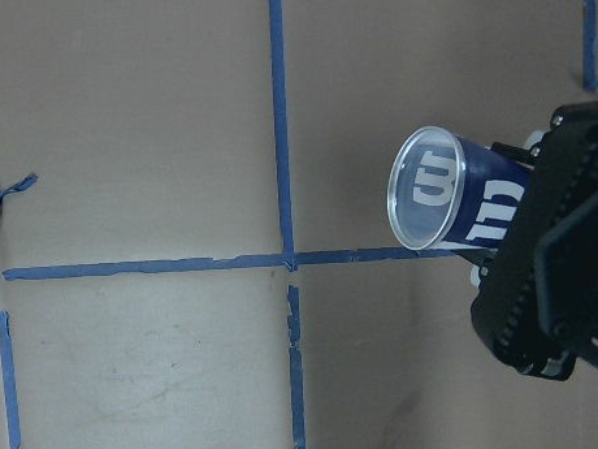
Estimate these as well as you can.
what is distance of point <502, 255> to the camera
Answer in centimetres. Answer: 26.7 cm.
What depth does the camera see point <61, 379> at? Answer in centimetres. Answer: 48.5 cm.
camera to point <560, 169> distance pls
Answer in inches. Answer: 10.1 in.
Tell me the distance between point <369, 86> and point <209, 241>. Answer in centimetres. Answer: 17.7 cm.
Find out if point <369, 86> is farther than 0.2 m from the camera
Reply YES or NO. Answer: YES.
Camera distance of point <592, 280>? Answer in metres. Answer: 0.218 m.
